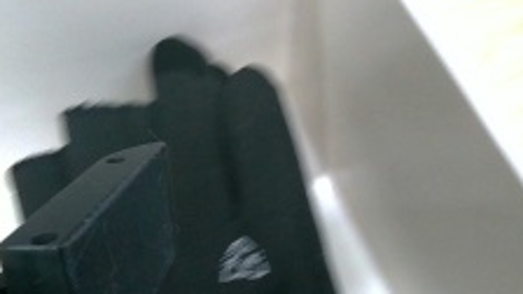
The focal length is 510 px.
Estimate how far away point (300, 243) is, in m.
0.209
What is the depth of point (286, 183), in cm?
21.9
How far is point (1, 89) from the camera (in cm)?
19.4
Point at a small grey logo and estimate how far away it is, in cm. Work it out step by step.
Location: (243, 264)
Edges: (221, 260), (265, 256)
Apparent span = sqrt((265 - 221)^2 + (260 - 256)^2) = 44 px
Physical span: about 1.8 cm
Depth = focal length * physical span / apparent span = 510 * 1.8 / 44 = 20.9 cm
